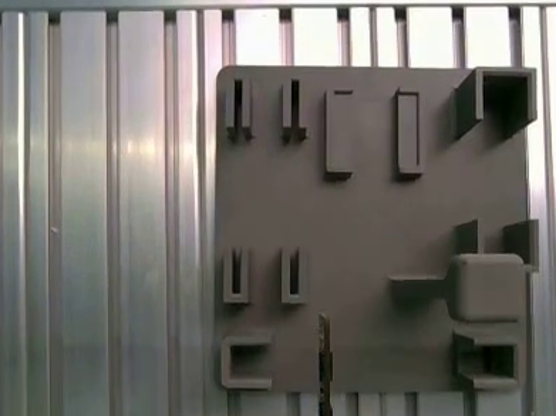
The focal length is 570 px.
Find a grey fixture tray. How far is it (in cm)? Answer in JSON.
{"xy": [370, 190], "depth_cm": 37.0}
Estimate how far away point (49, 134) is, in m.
0.375
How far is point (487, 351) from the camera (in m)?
0.359
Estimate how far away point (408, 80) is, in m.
0.372
